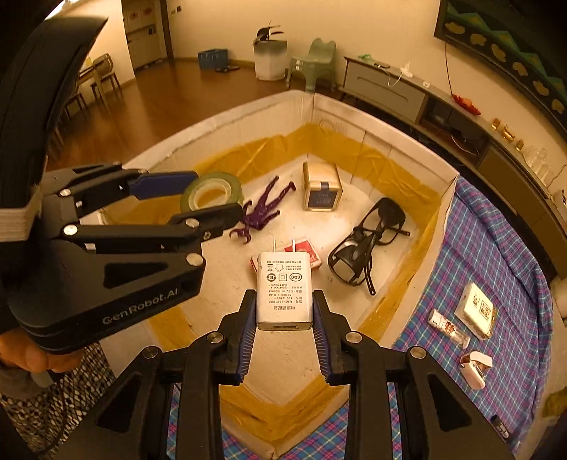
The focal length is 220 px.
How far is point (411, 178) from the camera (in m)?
0.232
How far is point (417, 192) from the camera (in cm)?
23.6
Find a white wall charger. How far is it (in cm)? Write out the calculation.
Location: (284, 297)
Edges: (257, 285), (311, 285)
Size in pixels = 311 - 257 = 54 px
Physical size ≈ 2.9 cm
Depth = focal length * physical size / size in pixels = 220 * 2.9 / 54 = 11.8 cm
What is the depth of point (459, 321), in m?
0.205
